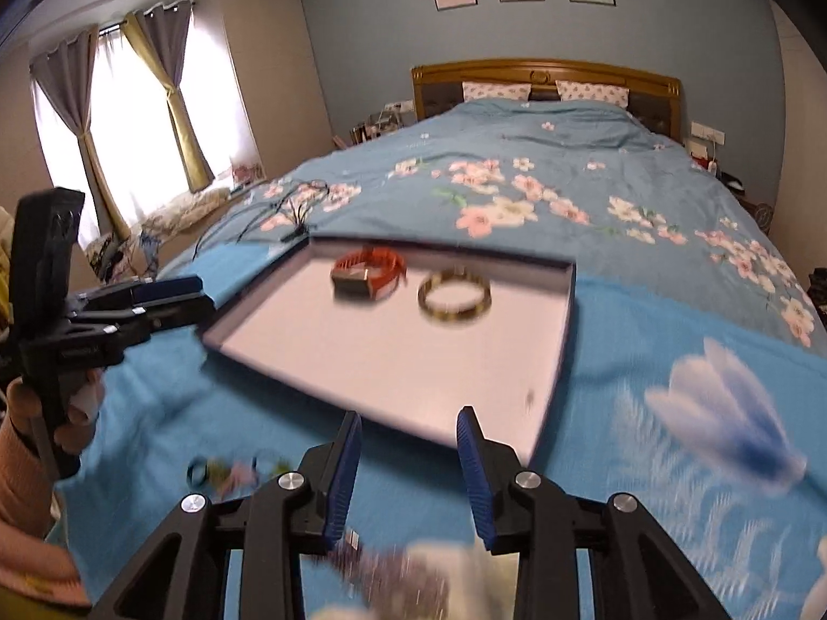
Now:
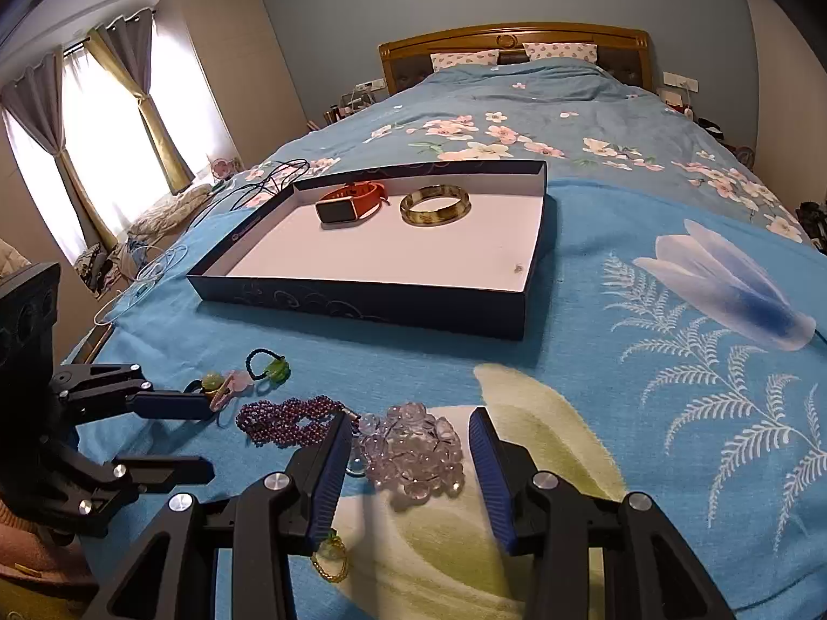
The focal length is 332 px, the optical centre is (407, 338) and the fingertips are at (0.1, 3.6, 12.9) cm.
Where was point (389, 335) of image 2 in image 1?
[393, 459]
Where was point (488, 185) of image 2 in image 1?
[512, 276]
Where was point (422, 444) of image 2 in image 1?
[414, 585]
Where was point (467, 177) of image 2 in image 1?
[492, 265]
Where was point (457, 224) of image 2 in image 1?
[475, 326]
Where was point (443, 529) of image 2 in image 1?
out of view
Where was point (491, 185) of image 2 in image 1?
[515, 276]
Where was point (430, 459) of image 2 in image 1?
[420, 593]
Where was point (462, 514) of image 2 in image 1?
out of view
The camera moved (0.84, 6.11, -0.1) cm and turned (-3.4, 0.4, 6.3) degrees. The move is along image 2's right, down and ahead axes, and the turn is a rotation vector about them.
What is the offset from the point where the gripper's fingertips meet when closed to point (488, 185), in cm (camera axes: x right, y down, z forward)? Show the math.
Same point in image 1: (512, 276)
Lens distortion: too large to triangulate
Estimated depth: about 27.6 cm
Right of the camera: about 7.5 cm
Down from the camera: about -14.0 cm
Offset = (right, down, depth) - fingertips = (7.5, -14.0, 27.6) - (0.1, 3.6, 12.9) = (7.4, -17.6, 14.7) cm
Is that point where the fingertips would close? no
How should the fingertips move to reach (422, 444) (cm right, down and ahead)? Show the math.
Same point in image 1: (414, 585)
Lens distortion: too large to triangulate
Estimated depth: about 12.6 cm
Right of the camera: about 0.6 cm
Down from the camera: about 4.2 cm
Offset = (right, down, depth) - fingertips = (0.6, 4.2, 12.6) - (0.1, 3.6, 12.9) = (0.5, 0.6, -0.3) cm
Is that point where the fingertips would close? yes
